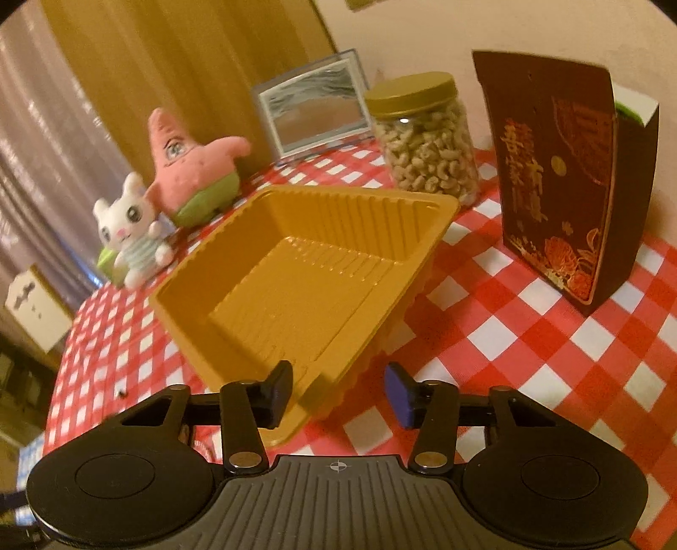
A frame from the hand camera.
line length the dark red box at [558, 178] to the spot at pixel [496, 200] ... 15.8 centimetres.
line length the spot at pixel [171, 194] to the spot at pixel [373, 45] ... 44.3 centimetres.
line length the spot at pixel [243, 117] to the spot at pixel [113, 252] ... 37.4 centimetres.
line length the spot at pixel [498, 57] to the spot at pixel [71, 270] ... 182.7 centimetres.
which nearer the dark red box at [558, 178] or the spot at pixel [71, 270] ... The dark red box at [558, 178].
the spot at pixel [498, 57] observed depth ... 12.2 centimetres.
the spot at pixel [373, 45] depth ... 42.6 centimetres.
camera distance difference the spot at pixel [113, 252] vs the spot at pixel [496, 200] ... 20.9 centimetres.
